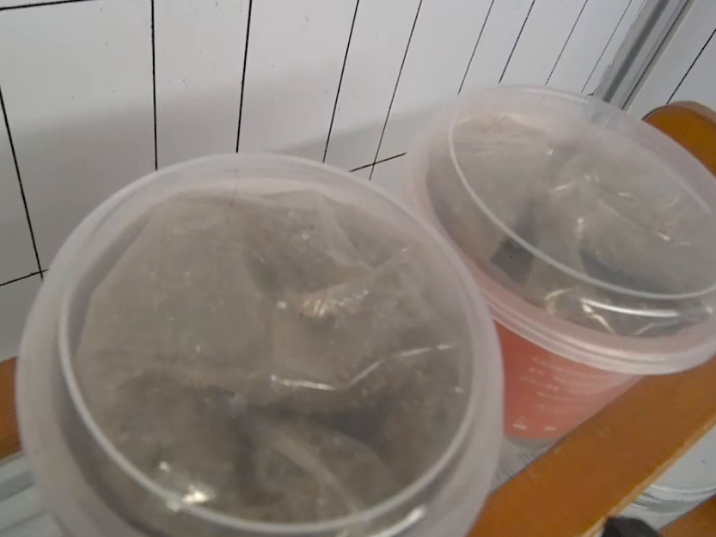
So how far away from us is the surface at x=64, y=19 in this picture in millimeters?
242 mm
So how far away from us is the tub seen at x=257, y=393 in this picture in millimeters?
87 mm
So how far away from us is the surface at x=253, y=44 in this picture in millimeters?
322 mm
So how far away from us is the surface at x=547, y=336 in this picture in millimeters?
119 mm
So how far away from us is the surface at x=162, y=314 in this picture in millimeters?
90 mm
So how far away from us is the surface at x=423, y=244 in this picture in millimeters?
111 mm
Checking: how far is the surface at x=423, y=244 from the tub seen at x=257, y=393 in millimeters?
42 mm
